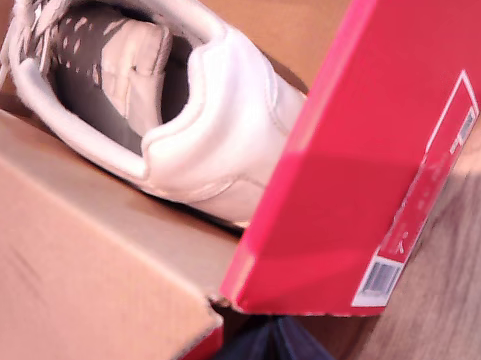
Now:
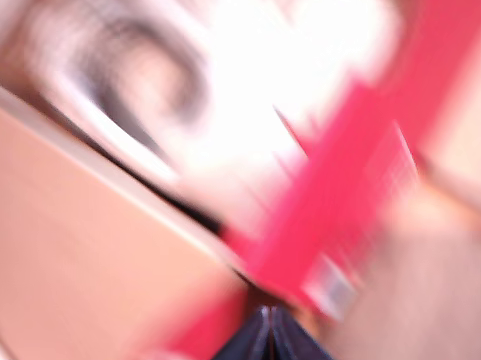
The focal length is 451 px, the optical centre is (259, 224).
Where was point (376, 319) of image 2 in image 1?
[446, 310]
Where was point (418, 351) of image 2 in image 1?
out of view
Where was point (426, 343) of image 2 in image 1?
out of view
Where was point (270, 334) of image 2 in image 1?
on the gripper
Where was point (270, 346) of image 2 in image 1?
on the gripper
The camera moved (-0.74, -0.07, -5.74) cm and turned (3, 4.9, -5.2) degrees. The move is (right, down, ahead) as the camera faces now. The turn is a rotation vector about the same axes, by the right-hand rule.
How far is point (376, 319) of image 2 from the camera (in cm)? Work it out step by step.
Same point in image 1: (446, 310)
Lens distortion: small
Without the rotation = (446, 310) rotated by (-3, -4.9, 5.2) degrees = (395, 346)
Disparity in y = 346 − 319 = 27 px
Pixels from centre = 346 − 224 = 122 px
Depth = (focal length × move down − pixels from centre × move ahead) / disparity = (451 × (-0.07) − 122 × (-5.74)) / 27 = (-31.57 − (-700.28)) / 27 = 668.71 / 27 = 24.8 cm
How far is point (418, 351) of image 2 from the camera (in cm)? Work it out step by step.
Same point in image 1: out of view, so can't triangulate
Estimated depth ≈ 23.0 cm
